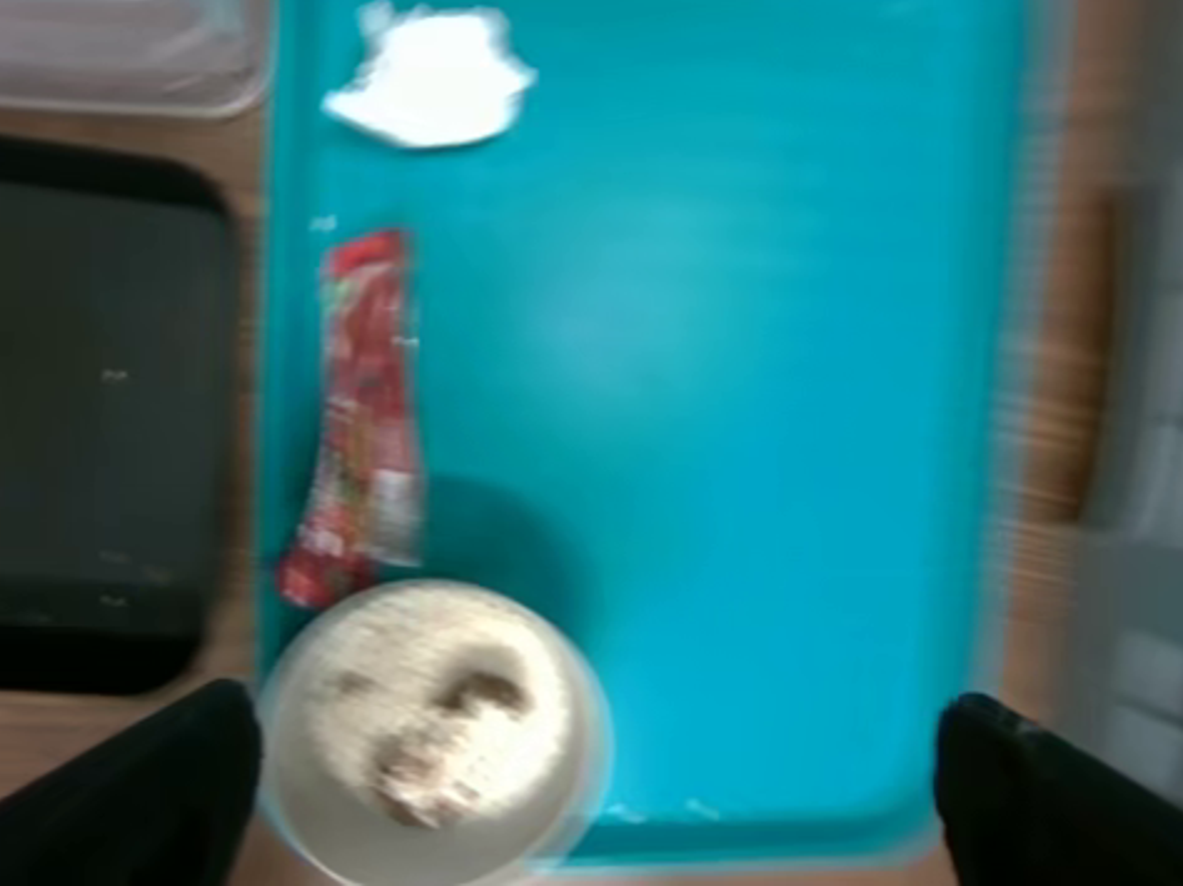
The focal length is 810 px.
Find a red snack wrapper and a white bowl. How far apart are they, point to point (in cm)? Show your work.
Red snack wrapper: pixel (363, 510), depth ~ 29.3 cm
White bowl: pixel (363, 847), depth ~ 30.2 cm
Offset in the image plane ~ 12.7 cm
Depth offset = 30.2 - 29.3 = 0.9 cm
Distance = sqrt(offset in the image plane**2 + depth offset**2) = sqrt(12.7**2 + 0.9**2) = 12.7 cm
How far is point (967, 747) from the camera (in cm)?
8.8
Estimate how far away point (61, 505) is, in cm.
30.5
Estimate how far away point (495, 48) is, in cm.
29.2
